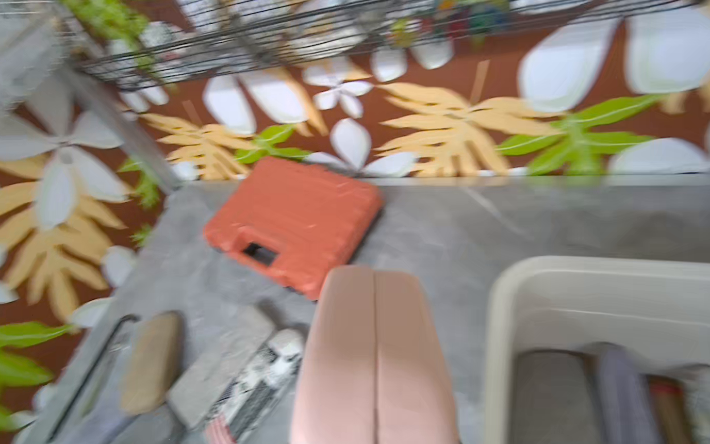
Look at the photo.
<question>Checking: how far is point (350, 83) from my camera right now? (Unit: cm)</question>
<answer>about 52.8 centimeters</answer>
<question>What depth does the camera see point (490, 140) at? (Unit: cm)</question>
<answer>about 53.3 centimeters</answer>
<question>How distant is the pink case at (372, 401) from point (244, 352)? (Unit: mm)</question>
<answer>about 452 millimeters</answer>
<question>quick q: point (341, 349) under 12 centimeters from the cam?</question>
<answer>yes</answer>
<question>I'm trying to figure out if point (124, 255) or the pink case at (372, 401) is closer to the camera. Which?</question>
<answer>the pink case at (372, 401)</answer>
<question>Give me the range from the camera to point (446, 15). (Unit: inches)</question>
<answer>about 11.9 inches</answer>
